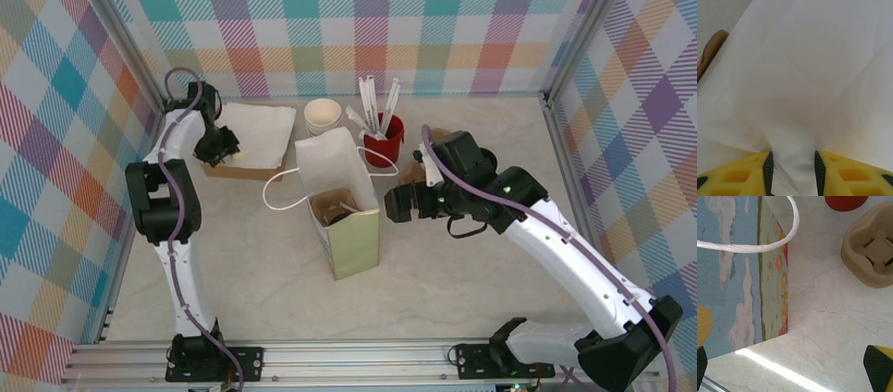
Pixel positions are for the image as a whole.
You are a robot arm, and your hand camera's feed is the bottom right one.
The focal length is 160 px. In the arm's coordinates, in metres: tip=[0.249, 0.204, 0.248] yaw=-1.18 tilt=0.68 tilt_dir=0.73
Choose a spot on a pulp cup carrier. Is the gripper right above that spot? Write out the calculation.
Pulp cup carrier: at (876, 253)
Spot straight below the gripper: (815, 332)
Gap right in the image: about 0.109 m
Gap up in the image: about 0.130 m
Image right, in the arm's axes = (cos(yaw), sin(yaw)) = (cos(-1.18), sin(-1.18)) = (0.381, -0.925)
Image up, in the arm's axes = (-sin(yaw), cos(yaw)) = (0.925, 0.381)
Move = gap right * image right + gap up * image up = 0.109 * (0.381, -0.925) + 0.130 * (0.925, 0.381) = (0.162, -0.051) m
Target = tip + move = (0.249, 0.204) + (0.162, -0.051) = (0.411, 0.153) m
Distance to move = sqrt(0.162^2 + (-0.051)^2) = 0.170 m
Lined up (within 0.02 m)? 0.170 >= 0.02, so no
